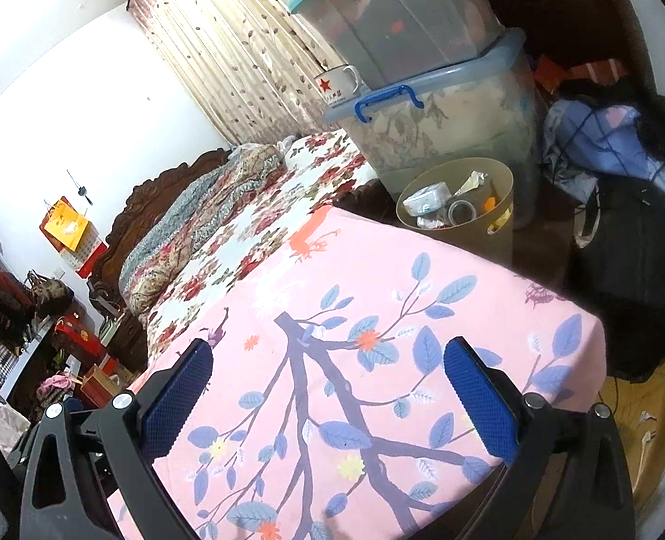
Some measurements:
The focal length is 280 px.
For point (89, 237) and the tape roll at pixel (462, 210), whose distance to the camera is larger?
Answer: point (89, 237)
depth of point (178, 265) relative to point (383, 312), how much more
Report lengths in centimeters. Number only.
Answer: 108.8
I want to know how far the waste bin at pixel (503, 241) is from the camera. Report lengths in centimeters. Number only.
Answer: 39.3
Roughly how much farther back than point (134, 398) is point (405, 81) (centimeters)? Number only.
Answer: 36.0
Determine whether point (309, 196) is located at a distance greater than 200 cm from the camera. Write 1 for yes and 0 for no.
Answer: 0
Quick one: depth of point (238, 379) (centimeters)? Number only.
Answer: 36.9
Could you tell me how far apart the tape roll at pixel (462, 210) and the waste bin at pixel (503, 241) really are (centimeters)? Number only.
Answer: 9.3
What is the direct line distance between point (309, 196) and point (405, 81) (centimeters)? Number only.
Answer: 61.7
